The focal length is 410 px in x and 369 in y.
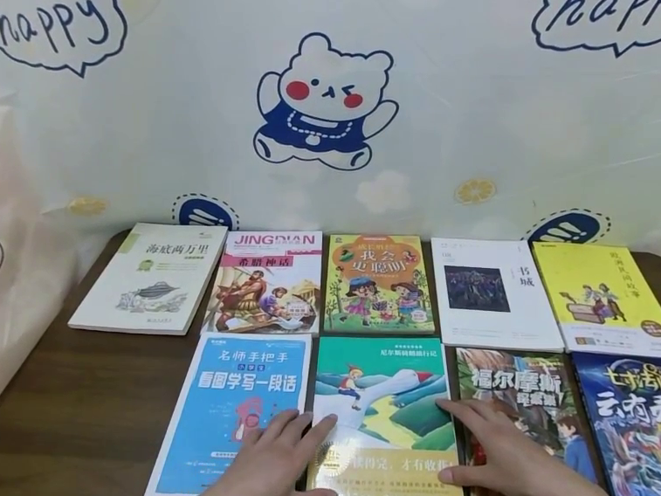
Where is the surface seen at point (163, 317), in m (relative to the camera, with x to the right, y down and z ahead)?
(-0.245, 0.113, 0.609)

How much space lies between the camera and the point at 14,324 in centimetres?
55.2

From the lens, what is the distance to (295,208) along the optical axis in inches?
28.45

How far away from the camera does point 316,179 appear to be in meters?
0.659

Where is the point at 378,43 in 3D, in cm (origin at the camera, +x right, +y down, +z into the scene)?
(5.6, -26.3, 48.0)

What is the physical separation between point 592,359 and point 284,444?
441 mm

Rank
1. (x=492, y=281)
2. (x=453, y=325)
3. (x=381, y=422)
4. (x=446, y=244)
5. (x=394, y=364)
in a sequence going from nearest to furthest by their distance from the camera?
(x=381, y=422) → (x=394, y=364) → (x=453, y=325) → (x=492, y=281) → (x=446, y=244)

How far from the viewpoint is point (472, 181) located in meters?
0.629

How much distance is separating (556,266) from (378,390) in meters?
0.404

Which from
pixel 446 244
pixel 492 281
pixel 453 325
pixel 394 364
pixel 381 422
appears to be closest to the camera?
pixel 381 422

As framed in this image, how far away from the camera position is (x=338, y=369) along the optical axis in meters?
0.541

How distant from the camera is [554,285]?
65.7 centimetres

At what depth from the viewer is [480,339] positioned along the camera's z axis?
58.3 centimetres

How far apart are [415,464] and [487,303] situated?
297mm

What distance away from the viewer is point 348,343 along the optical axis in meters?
0.577

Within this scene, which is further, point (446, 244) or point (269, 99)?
point (446, 244)

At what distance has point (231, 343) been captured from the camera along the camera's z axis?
1.885 feet

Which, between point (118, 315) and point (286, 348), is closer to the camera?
point (286, 348)

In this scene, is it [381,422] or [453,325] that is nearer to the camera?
[381,422]

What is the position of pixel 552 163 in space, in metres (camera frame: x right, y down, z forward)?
(0.325, -0.137, 0.592)

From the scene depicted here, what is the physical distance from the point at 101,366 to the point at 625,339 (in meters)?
0.739

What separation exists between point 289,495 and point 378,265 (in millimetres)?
402

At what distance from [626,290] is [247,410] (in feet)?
2.019
